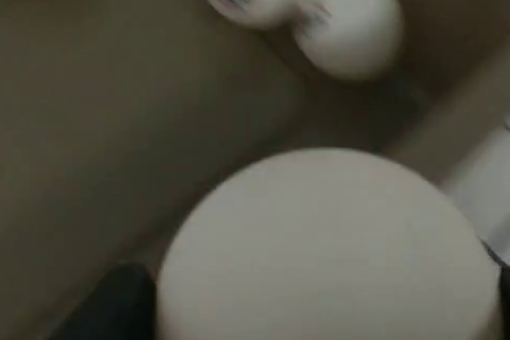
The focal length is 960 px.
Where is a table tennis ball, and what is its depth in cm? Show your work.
Position in the image: (331, 333)
Edges: (158, 309), (497, 309)
Size in pixels = 497 - 158 = 339 px
Real size ≈ 3.8 cm
Distance = focal length · real size / size in pixels = 960 · 3.8 / 339 = 10.8 cm
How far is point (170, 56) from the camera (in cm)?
36.2
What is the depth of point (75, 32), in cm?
36.0
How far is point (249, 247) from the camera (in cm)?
10.4
